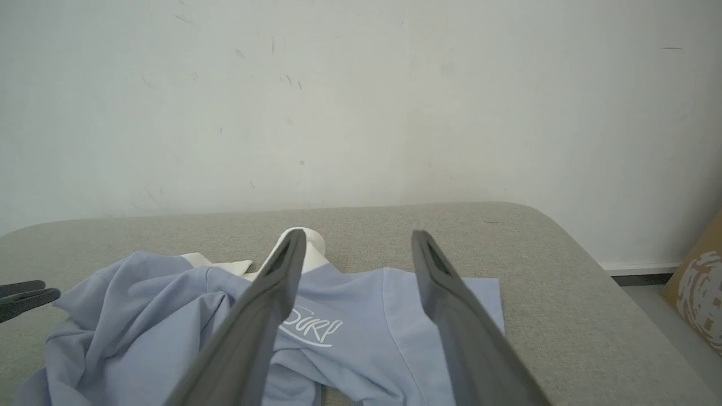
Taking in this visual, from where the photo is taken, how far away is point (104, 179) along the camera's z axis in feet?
2.118

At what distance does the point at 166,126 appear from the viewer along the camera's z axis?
1.858ft

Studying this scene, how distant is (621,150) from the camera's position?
0.541 m

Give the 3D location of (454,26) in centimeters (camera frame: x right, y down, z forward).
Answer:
(15.8, -28.6, 44.7)

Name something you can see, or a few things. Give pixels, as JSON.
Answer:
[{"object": "cardboard box", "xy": [699, 282]}]

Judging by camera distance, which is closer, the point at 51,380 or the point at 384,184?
the point at 51,380

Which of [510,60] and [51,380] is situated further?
[510,60]

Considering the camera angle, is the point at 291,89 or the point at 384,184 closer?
the point at 291,89

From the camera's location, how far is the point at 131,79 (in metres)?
0.519

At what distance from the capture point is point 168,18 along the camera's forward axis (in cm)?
46.2

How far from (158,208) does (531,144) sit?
85.7 cm

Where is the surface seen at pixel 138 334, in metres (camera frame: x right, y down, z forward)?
(-0.188, 0.114, 0.233)

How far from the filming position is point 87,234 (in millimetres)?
480

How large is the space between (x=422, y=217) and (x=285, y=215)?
237 mm

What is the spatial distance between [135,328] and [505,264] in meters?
0.390

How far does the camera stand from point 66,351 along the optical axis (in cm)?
20.3

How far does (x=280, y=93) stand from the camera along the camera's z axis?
1.704 feet

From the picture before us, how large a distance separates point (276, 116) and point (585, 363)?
563mm
